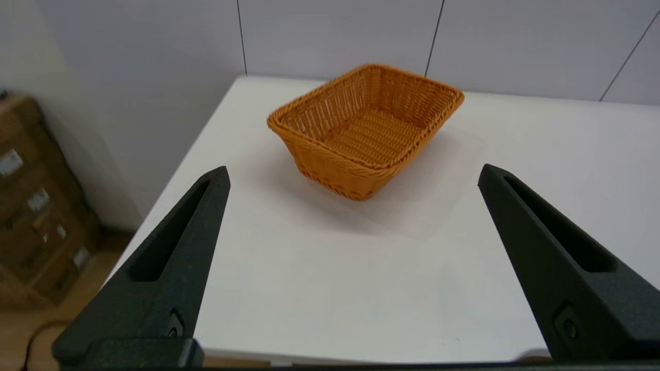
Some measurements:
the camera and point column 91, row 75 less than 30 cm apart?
No
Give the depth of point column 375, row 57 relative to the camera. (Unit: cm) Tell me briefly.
Seen from the camera, point column 375, row 57 lies at a depth of 68 cm.
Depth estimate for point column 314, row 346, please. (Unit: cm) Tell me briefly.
Seen from the camera, point column 314, row 346 lies at a depth of 31 cm.
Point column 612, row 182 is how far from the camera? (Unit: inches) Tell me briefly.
From the lens, point column 612, row 182 is about 21 in away.
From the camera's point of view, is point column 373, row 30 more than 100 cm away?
No
